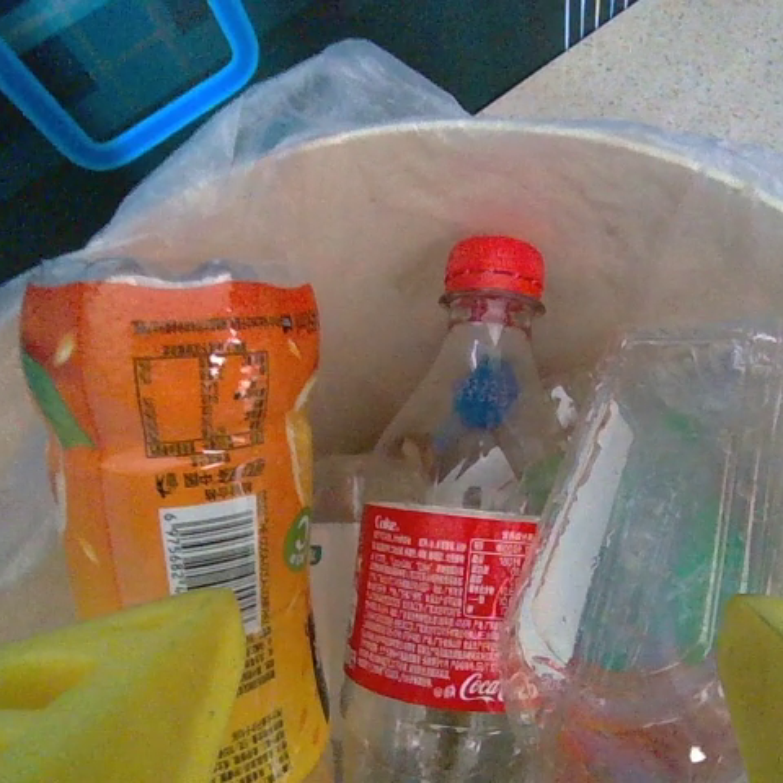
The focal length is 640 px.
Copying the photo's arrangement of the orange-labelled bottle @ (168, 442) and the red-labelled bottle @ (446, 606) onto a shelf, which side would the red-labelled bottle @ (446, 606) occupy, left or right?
right
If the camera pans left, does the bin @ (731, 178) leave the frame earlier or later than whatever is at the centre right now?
earlier
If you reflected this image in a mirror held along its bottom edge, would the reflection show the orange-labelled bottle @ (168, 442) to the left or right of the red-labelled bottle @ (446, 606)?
left
